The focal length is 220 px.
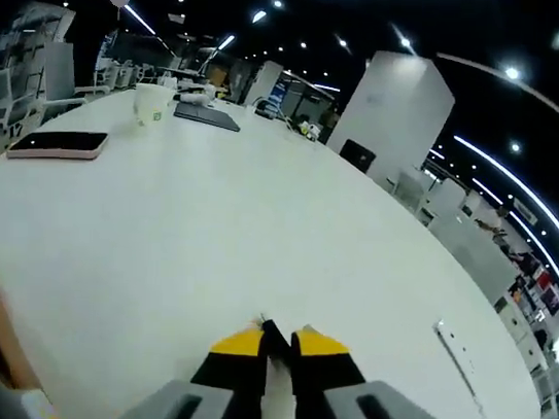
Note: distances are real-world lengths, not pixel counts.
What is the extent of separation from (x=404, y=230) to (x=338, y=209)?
0.262 metres

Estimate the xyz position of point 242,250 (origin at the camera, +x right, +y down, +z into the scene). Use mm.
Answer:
(-32, 36, 183)

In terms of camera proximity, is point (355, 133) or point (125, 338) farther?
point (355, 133)

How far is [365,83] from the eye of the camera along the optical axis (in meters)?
2.674

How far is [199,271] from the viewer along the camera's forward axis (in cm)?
14.3

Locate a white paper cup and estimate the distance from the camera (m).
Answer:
(152, 104), 0.266 m

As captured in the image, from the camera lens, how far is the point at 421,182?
1946 millimetres

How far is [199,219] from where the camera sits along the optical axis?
192 mm

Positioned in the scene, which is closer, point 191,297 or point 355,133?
point 191,297

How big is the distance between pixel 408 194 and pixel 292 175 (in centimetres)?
216.2

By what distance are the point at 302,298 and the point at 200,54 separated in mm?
1790

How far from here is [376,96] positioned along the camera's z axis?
2532 mm

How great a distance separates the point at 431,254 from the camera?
46.6 centimetres

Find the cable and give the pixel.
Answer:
(271, 328)

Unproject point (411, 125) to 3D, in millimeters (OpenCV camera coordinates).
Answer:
(1742, -1156, 2339)

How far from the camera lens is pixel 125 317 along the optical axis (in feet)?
0.285

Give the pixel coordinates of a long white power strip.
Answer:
(469, 368)

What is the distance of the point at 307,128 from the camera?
119.9cm

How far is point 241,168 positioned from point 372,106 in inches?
116.46

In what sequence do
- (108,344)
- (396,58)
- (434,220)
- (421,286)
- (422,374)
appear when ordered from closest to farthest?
(108,344)
(422,374)
(421,286)
(434,220)
(396,58)
